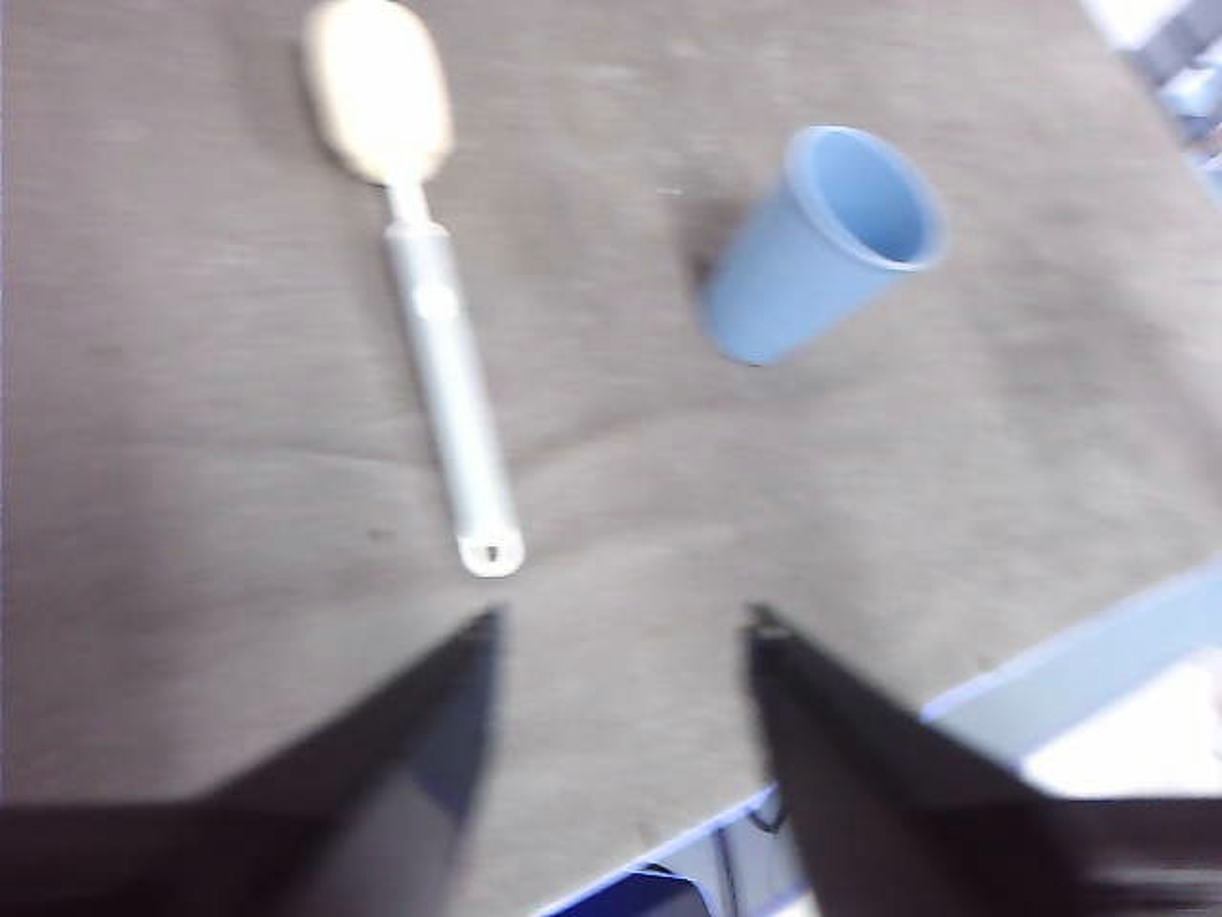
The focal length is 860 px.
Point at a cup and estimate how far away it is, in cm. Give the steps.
Location: (833, 266)
Endpoints: (703, 300), (912, 169)
Span in the image = √((912 - 703)² + (300 - 169)²) = 247 px
Physical span ≈ 11.9 cm
Depth = focal length × physical span / span in the image = 860 × 11.9 / 247 = 41.4 cm
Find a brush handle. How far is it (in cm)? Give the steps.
Location: (440, 325)
Endpoints: (413, 222), (498, 575)
Span in the image = √((498 - 413)² + (575 - 222)²) = 363 px
Physical span ≈ 16.2 cm
Depth = focal length × physical span / span in the image = 860 × 16.2 / 363 = 38.4 cm
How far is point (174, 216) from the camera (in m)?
0.357
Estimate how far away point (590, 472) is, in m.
0.391
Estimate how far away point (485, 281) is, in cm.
41.3
